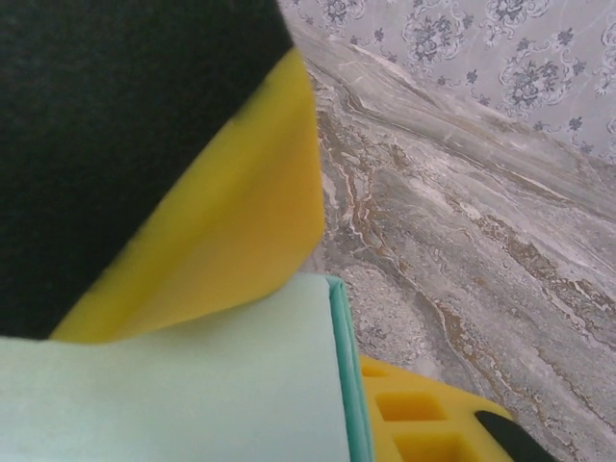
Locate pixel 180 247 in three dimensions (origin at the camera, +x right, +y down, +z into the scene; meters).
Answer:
(-0.013, 0.002, 0.037)

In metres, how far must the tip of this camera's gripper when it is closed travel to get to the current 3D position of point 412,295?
0.125

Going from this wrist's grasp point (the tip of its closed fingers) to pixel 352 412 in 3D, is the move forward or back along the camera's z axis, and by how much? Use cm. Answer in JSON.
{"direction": "back", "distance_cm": 3.4}

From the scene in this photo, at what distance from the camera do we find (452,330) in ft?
0.641

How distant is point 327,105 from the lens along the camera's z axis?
326mm

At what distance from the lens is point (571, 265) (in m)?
0.254

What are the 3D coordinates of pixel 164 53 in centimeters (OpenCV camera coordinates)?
(-1.2, -1.5, 3.1)

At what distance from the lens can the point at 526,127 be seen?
0.389 m

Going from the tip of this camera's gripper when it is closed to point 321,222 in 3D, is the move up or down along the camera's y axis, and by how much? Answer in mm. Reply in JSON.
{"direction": "up", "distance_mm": 37}

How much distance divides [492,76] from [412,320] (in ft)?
1.073

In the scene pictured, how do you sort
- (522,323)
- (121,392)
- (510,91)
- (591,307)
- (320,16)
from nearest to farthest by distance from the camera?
(121,392), (522,323), (591,307), (510,91), (320,16)

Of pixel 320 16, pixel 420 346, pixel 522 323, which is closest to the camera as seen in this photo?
pixel 420 346

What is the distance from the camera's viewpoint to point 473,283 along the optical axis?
222 millimetres

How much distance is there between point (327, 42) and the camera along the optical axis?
0.421 metres

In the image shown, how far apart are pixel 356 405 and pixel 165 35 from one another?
0.185 ft

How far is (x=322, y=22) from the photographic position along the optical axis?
456 mm

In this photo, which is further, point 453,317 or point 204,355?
point 453,317

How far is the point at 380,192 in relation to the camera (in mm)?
260

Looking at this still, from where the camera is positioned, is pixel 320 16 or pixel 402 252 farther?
pixel 320 16

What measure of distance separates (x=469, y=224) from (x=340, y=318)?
217 millimetres

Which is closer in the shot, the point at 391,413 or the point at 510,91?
the point at 391,413

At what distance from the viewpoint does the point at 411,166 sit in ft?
0.950

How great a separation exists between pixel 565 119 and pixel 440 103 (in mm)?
135

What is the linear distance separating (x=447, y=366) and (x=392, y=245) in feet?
0.247

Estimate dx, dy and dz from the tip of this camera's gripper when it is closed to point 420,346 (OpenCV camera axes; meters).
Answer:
(0.054, 0.021, 0.091)

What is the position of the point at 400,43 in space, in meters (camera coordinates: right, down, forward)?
(0.104, -0.214, 0.426)

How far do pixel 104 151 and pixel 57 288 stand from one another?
0.013 m
